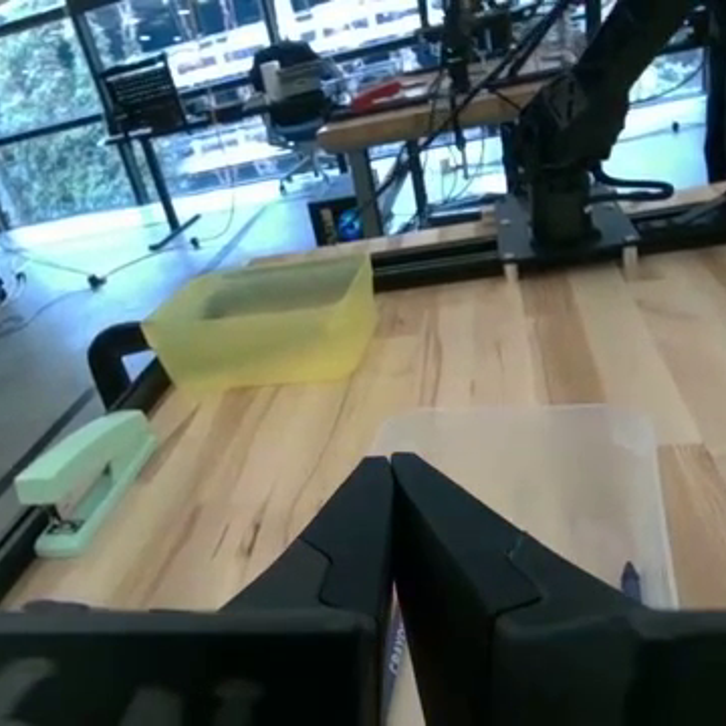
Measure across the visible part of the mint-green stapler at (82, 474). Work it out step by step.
Actual span ≈ 5.5 cm
Opposite edges: (56, 446), (112, 507)
Apparent span = √((112 − 56)² + (507 − 446)²) = 83 px
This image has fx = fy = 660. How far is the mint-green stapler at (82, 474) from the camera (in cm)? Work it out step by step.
Distance = focal length × actual span / apparent span = 660 × 5.5 / 83 = 43.7 cm
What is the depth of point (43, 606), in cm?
36.5
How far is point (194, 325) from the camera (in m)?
0.546
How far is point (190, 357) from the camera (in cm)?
56.0
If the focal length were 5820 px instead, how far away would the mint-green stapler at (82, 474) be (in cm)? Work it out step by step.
Distance = focal length × actual span / apparent span = 5820 × 5.5 / 83 = 385.7 cm
